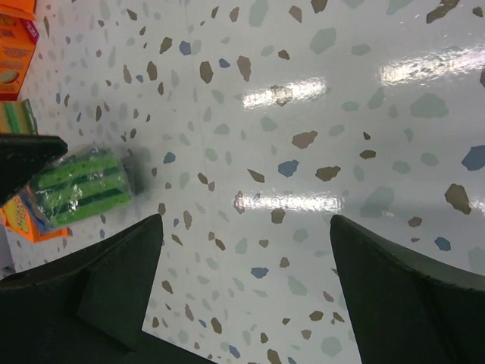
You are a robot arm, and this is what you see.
[request] Turn this picture through a full turn: is the orange pack near (x=19, y=36) then on the right or left of it?
[reply] left
[request] Is a leftward sweep from the image centre the one that risks meeting the green sponge pack near (x=86, y=185)?
[reply] yes
